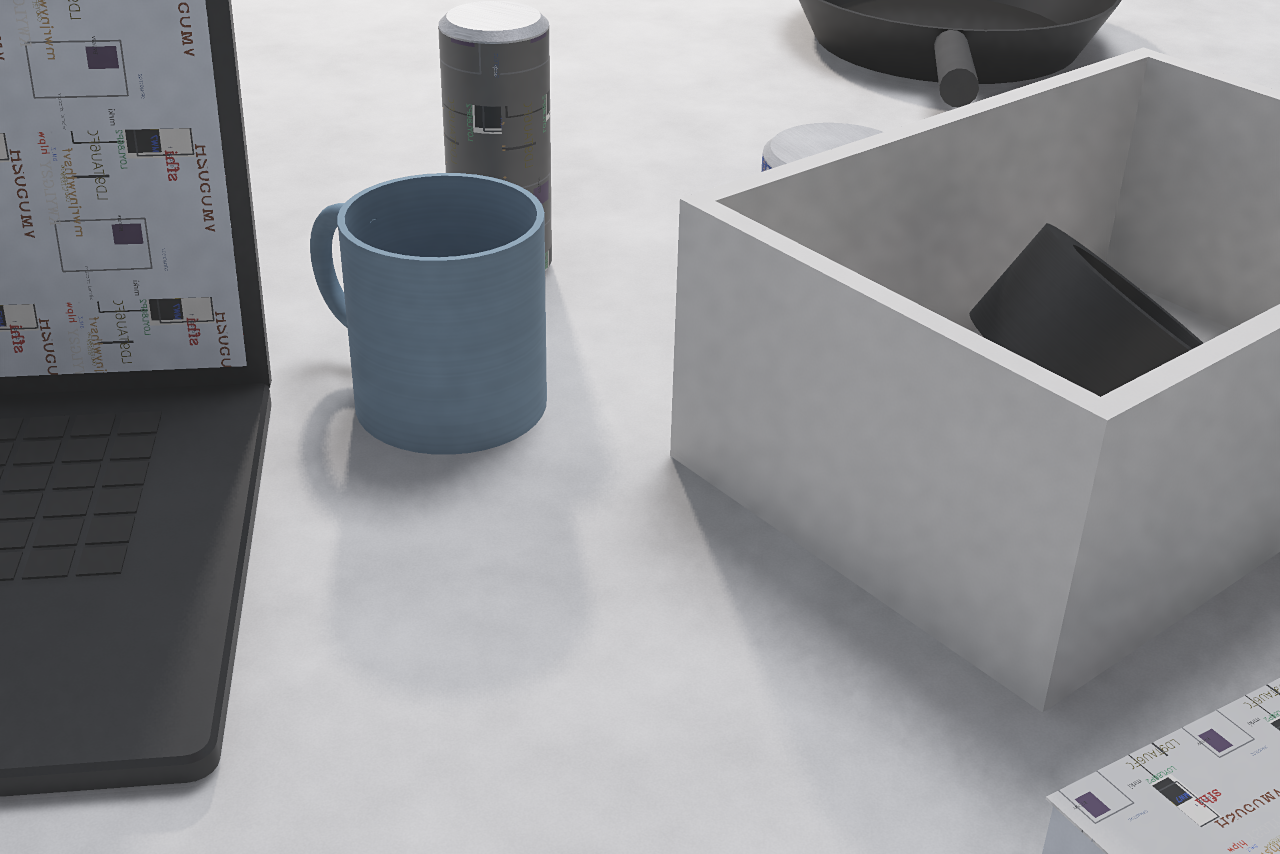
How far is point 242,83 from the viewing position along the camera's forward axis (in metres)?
1.021

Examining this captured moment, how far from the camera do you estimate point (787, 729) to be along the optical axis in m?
0.519

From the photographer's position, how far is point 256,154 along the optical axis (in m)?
0.921

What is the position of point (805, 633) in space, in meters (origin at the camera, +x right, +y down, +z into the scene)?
(0.061, 0.076, 0.561)

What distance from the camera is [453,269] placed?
23.92 inches

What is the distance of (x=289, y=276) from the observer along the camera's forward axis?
31.08 inches

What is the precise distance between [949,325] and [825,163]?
0.451 feet

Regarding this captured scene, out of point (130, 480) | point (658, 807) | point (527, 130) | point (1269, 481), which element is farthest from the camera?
point (527, 130)

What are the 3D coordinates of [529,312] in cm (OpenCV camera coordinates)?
(-4.6, -4.8, 64.2)

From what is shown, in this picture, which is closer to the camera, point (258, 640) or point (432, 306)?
point (258, 640)

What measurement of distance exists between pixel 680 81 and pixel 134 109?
19.36 inches

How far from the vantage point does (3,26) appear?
602mm

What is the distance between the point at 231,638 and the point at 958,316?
0.379 m

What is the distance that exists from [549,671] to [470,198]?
9.33 inches

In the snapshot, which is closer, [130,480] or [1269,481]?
[1269,481]

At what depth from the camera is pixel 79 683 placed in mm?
514

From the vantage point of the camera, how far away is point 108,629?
0.537m
